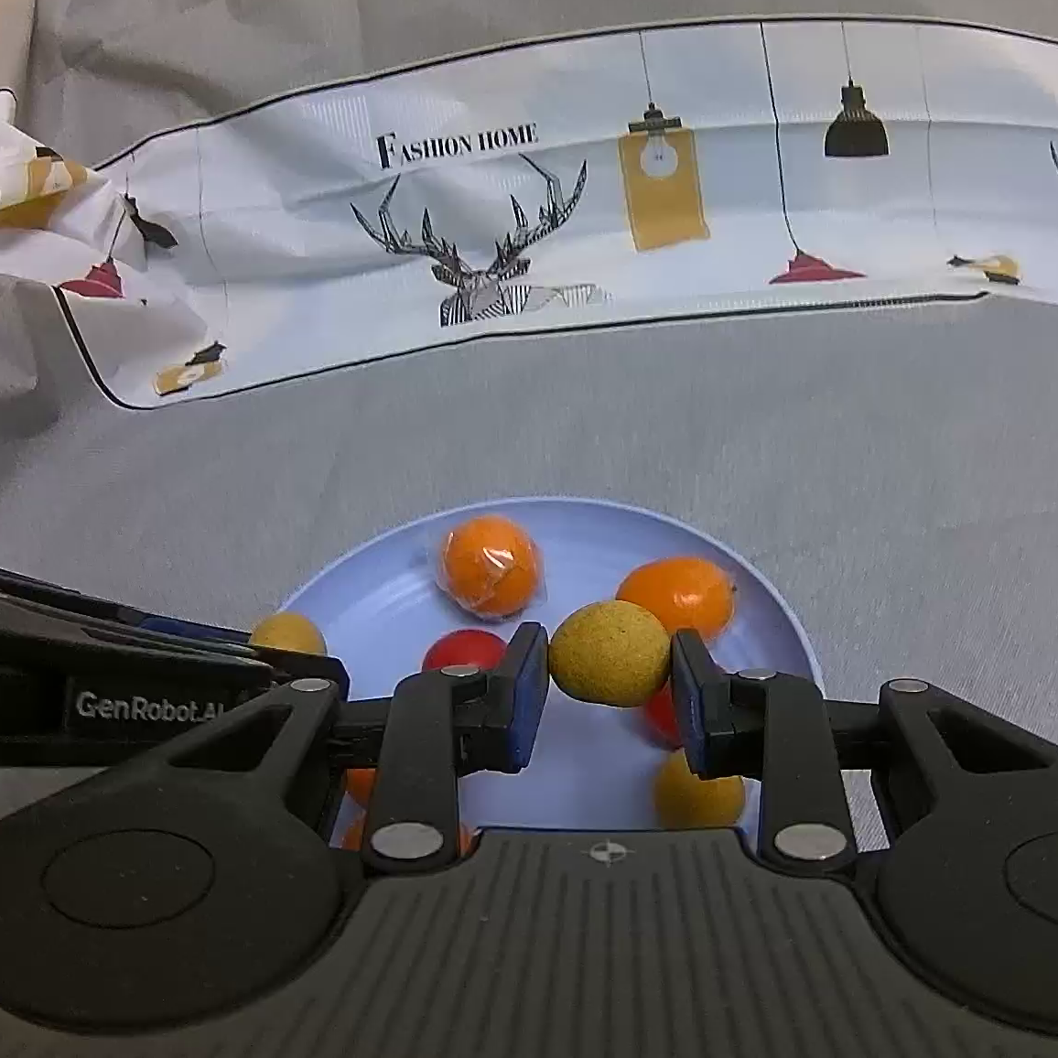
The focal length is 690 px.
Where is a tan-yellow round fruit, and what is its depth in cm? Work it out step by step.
Position in the image: (609, 651)
Edge pixels: (601, 703), (618, 600)
Apparent size = sqrt((618 - 601)^2 + (703 - 600)^2) = 104 px
True size ≈ 2.2 cm
Distance from the camera = focal length * true size / apparent size = 690 * 2.2 / 104 = 14.6 cm
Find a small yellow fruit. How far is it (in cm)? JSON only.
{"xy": [284, 630], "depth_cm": 17.9}
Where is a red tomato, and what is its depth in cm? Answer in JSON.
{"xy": [467, 646], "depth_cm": 21.5}
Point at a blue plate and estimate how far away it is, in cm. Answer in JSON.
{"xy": [380, 609], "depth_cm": 25.7}
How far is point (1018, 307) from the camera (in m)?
0.42
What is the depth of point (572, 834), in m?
0.06
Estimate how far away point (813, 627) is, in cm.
24.1
